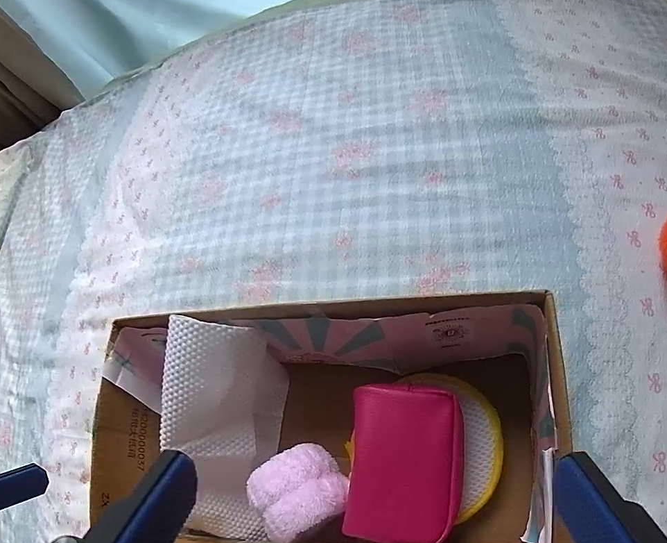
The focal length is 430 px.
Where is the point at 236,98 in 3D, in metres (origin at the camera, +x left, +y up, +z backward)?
(0.140, 0.247, -0.560)

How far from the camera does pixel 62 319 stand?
50.5 centimetres

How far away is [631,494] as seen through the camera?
0.704 ft

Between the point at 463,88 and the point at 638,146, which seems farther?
the point at 463,88

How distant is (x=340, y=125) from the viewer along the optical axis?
457mm

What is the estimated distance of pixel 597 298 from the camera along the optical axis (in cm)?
28.8

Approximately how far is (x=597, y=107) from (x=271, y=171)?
1.177 ft

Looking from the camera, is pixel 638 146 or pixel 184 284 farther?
pixel 184 284

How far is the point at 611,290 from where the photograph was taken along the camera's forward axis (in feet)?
0.940

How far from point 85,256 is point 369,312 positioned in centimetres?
48.2

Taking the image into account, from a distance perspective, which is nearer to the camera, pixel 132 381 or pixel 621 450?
pixel 621 450

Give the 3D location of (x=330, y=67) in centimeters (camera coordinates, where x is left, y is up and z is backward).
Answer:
(0.9, 27.2, -51.8)

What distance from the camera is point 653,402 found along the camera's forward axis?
238 millimetres

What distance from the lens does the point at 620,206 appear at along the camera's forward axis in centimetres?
31.1

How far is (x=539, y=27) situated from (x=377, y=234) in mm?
366

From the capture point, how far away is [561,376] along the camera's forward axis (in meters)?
0.186

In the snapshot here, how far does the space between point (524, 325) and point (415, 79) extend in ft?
1.116

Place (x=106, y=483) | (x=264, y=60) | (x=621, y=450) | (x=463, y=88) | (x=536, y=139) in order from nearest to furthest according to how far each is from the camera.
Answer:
(x=621, y=450) → (x=106, y=483) → (x=536, y=139) → (x=463, y=88) → (x=264, y=60)

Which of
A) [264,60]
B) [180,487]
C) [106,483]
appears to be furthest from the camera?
[264,60]

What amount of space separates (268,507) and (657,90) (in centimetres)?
54.9

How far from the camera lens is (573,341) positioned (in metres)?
0.282

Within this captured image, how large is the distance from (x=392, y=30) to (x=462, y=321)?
17.77 inches

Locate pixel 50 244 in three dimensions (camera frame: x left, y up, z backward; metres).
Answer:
(0.475, 0.064, -0.601)
